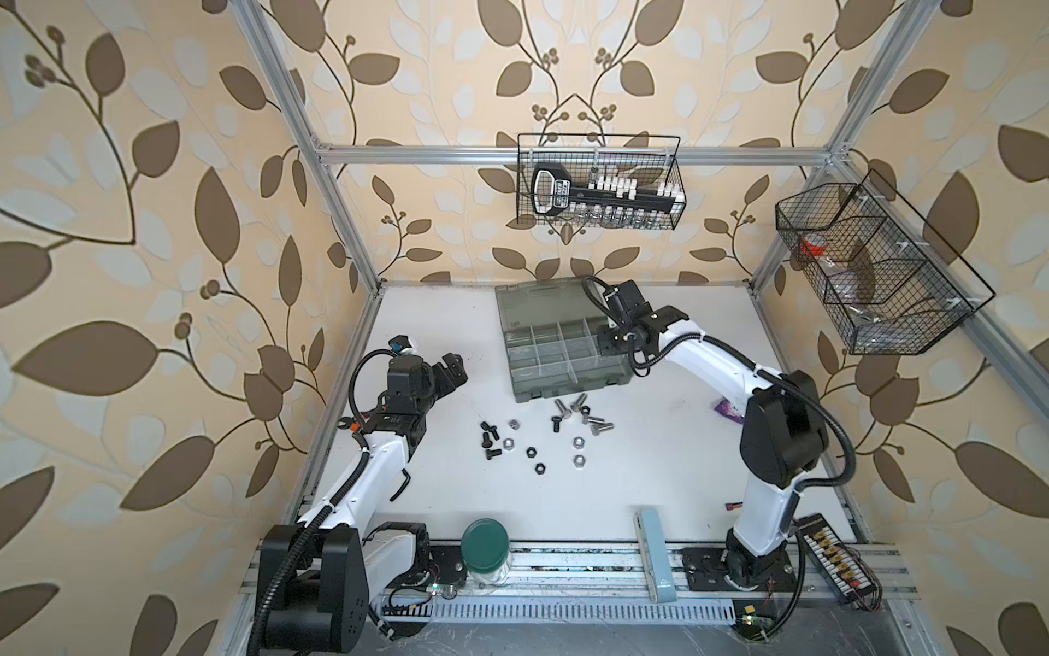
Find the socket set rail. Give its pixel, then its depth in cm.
(599, 201), 85.8 cm
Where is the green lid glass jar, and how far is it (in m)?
(485, 545), 0.686 m
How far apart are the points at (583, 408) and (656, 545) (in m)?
0.325
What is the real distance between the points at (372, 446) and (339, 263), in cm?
69.8
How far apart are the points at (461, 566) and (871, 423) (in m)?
0.880
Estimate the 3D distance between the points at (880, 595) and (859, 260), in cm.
62.4
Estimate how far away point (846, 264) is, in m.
0.846
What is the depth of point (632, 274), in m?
1.236
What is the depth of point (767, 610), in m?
0.718
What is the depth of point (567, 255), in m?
1.189
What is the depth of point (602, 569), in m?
0.764
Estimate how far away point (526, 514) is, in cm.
82.1
